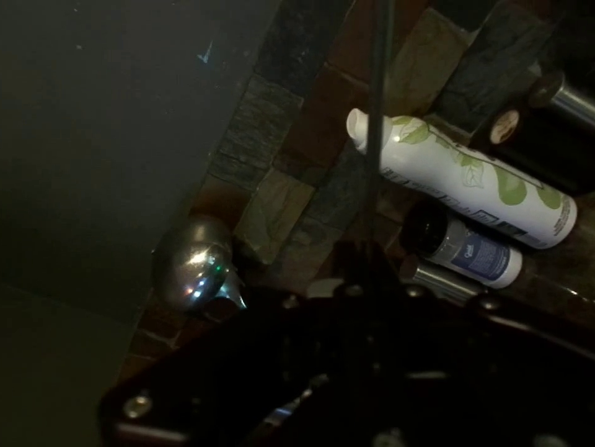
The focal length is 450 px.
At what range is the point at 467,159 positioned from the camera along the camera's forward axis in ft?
1.19

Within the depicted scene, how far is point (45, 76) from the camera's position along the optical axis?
0.38 m

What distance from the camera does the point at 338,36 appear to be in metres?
0.35

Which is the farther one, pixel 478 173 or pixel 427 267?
pixel 427 267

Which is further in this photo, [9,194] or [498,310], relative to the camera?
[9,194]

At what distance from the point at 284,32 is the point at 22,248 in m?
0.35

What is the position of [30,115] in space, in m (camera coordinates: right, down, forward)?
(-0.239, -0.096, 0.394)

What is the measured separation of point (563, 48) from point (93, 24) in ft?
1.21

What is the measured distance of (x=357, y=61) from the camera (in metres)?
0.36

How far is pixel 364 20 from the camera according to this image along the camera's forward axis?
13.63 inches

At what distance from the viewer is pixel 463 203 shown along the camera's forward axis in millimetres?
375

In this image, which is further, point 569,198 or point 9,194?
point 9,194

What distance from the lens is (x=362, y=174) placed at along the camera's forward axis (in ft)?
1.35

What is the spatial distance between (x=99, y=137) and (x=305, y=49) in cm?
20.1

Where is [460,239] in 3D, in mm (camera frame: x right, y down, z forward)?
(142, 14, 405)

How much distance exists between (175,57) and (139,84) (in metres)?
0.04

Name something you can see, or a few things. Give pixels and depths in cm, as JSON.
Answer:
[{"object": "blue-labeled jar", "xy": [477, 254], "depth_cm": 40.9}, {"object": "white bottle", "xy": [475, 176], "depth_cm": 36.3}]

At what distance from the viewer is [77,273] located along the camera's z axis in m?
0.49
